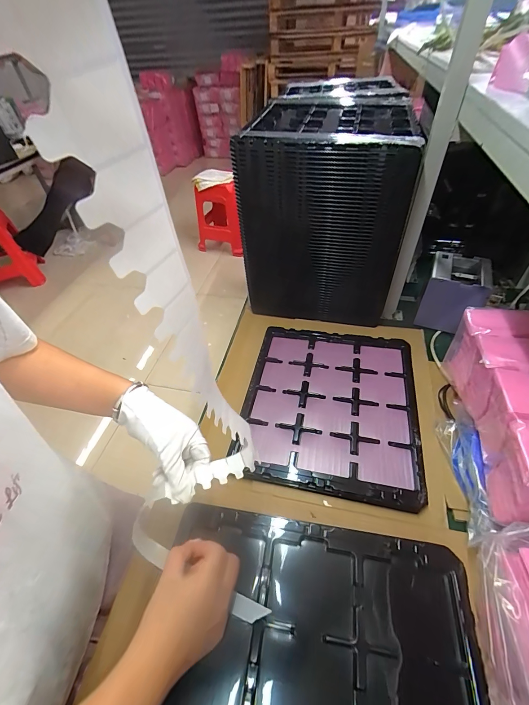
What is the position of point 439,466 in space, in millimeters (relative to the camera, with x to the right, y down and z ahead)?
(299, 195, 540)

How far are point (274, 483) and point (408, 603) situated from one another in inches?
9.74

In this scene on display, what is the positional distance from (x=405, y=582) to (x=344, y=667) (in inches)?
4.18

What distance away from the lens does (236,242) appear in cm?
230.3

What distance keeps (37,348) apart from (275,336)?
1.606 ft

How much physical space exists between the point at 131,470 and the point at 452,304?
0.75 m

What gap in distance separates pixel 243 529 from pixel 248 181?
0.64 meters

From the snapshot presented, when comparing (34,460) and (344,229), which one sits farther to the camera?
(344,229)

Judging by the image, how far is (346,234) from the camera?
68.1 centimetres

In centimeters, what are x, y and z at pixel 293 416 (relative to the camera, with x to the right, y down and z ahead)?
(5.6, 12.6, 61.9)

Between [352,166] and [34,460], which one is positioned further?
[352,166]

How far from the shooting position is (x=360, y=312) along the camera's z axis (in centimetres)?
82.3

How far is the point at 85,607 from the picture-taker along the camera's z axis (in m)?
0.38

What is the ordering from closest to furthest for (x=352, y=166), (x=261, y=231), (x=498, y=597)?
(x=498, y=597) < (x=352, y=166) < (x=261, y=231)

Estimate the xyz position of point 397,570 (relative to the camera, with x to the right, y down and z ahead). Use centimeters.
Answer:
(15.5, 25.3, 36.7)

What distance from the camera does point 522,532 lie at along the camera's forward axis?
33.0 cm

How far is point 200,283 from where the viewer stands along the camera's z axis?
2170 mm

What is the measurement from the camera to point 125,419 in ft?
1.28

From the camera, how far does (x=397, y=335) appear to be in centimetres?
74.1

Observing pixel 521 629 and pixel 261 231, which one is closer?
pixel 521 629

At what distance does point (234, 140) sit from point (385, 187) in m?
0.29

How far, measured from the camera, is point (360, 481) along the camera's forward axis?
0.52m

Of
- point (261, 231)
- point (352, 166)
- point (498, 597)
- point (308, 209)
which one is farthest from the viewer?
point (261, 231)
